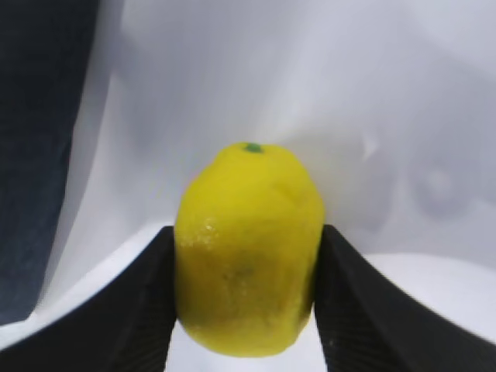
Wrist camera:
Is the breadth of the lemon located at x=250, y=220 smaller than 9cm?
Yes

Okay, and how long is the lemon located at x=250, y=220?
62mm

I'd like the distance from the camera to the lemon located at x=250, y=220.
98mm

